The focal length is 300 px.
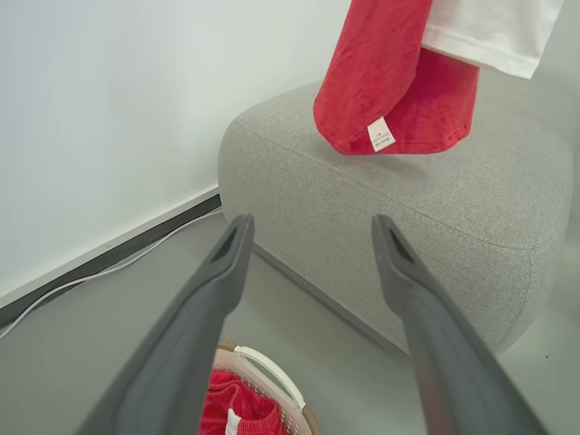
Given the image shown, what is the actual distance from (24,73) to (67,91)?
55mm

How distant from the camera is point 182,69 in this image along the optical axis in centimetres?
53.9

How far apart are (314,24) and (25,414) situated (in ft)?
3.104

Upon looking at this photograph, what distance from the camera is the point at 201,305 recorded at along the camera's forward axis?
7.8cm

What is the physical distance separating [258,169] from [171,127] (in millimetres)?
247

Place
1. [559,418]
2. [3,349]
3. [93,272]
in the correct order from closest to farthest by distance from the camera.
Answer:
[559,418], [3,349], [93,272]

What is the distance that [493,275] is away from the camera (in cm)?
29.3

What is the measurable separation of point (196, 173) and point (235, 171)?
8.81 inches

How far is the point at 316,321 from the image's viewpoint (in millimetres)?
541

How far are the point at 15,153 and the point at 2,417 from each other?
14.66 inches

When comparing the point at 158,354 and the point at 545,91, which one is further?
the point at 545,91

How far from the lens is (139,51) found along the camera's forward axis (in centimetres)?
47.1

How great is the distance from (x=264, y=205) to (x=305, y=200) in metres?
0.092

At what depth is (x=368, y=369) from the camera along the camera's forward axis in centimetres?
47.7

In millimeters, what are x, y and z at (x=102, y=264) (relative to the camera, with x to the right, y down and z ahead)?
(-370, 93, 589)

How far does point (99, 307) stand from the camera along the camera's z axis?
1.760ft

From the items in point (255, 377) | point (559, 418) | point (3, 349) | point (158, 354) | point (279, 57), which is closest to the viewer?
point (158, 354)

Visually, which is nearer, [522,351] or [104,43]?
[104,43]

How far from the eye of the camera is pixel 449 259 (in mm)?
311

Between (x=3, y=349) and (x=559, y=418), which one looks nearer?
(x=559, y=418)

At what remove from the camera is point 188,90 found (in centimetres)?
57.1

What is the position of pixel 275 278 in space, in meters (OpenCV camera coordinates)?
(-0.029, 0.127, 0.611)

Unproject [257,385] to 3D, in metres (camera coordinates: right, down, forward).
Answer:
(-0.041, 0.212, 0.373)
